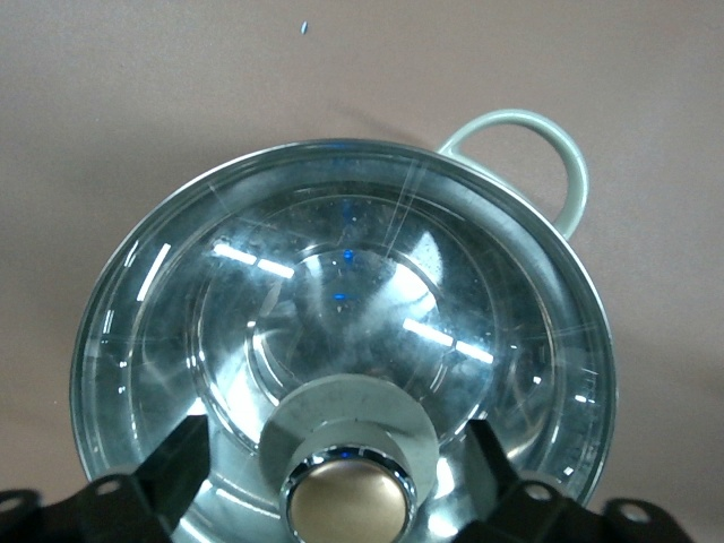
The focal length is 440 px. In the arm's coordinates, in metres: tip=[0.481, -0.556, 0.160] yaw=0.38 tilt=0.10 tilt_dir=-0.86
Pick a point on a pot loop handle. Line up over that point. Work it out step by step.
Pot loop handle: pixel (544, 127)
Going straight down, the gripper lands at: (338, 442)
Error right in the image ≈ 0.091 m
Error up in the image ≈ 0.118 m
Image right, in the arm's axes = (cos(yaw), sin(yaw)) = (cos(0.38), sin(0.38)) = (0.929, 0.371)
Image up, in the arm's axes = (-sin(yaw), cos(yaw)) = (-0.371, 0.929)
Move = error right * image right + error up * image up = 0.091 * (0.929, 0.371) + 0.118 * (-0.371, 0.929) = (0.041, 0.143) m
Target = tip + move = (0.481, -0.556) + (0.041, 0.143) = (0.522, -0.413) m
Length of the move = sqrt(0.041^2 + 0.143^2) = 0.149 m
Already lined up (within 0.02 m)? 0.149 >= 0.02, so no
